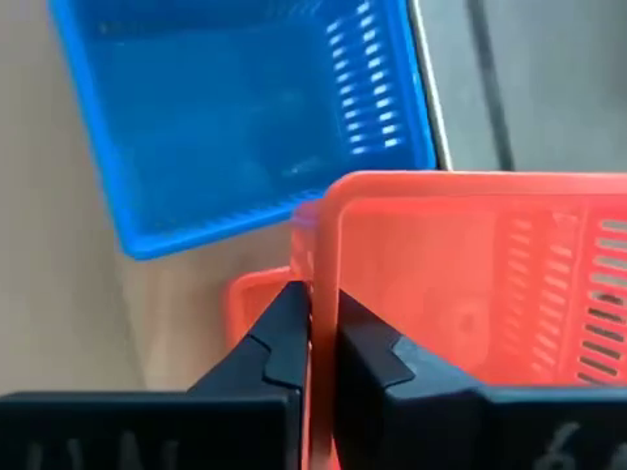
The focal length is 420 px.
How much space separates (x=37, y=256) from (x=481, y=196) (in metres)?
0.22

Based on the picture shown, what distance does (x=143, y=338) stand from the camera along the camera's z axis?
23.8 cm

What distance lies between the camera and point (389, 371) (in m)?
0.07

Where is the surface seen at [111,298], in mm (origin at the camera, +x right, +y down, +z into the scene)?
(-113, 35, 230)

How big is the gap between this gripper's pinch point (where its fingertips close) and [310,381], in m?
0.03

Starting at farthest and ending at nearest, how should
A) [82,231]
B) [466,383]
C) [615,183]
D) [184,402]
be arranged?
1. [82,231]
2. [615,183]
3. [466,383]
4. [184,402]

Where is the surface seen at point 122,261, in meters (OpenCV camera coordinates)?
(-0.108, 0.015, 0.233)

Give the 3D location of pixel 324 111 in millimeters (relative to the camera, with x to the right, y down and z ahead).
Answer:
(7, -80, 279)

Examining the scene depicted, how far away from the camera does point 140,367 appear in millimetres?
236

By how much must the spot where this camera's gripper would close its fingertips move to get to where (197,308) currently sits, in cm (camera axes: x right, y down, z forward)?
(-7.2, 2.5, 14.4)

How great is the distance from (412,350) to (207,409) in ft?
0.15

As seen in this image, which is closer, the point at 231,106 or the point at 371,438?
the point at 371,438

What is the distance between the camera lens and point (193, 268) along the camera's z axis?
0.830 feet

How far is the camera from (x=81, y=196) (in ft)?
0.74

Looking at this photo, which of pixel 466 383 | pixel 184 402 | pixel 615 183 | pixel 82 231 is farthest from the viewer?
pixel 82 231

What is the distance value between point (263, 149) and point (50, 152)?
0.12m

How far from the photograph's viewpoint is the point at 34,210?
0.700 feet

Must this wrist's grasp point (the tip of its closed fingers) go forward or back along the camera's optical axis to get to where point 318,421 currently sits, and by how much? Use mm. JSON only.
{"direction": "back", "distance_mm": 29}

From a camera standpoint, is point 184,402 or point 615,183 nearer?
point 184,402

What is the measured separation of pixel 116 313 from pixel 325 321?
0.19m

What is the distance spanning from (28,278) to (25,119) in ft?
0.28

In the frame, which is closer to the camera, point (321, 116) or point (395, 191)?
point (395, 191)

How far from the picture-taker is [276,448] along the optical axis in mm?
36

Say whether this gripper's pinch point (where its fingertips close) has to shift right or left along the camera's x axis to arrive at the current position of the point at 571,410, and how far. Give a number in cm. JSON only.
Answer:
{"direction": "right", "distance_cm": 2.0}

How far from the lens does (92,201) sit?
0.23 meters

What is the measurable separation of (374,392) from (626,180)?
71mm

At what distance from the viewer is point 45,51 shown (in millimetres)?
222
